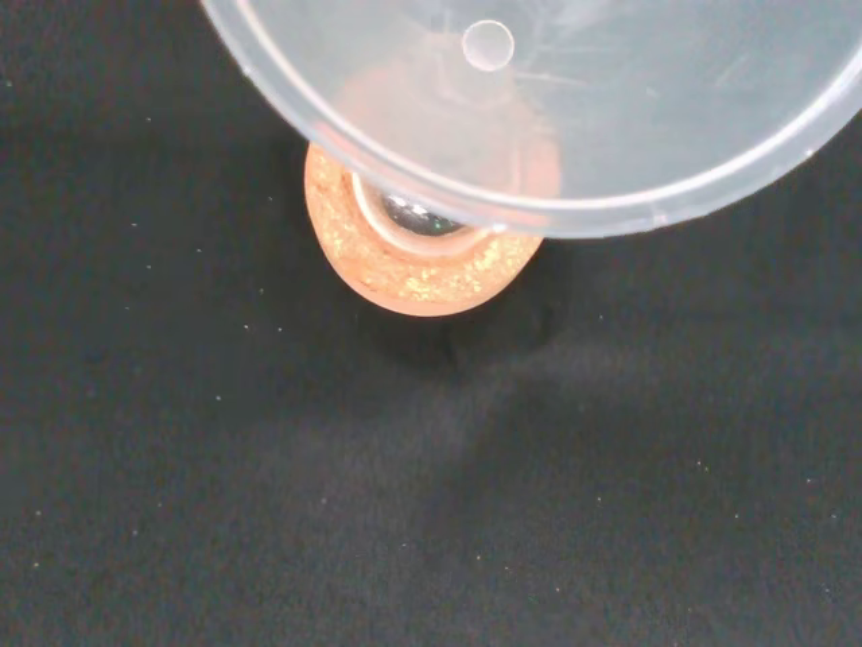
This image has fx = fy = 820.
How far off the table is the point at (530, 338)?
0.0in
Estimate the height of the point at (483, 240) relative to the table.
1.2in
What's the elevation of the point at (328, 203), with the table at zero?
1.2in
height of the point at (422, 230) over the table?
1.3in
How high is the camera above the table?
10.8in
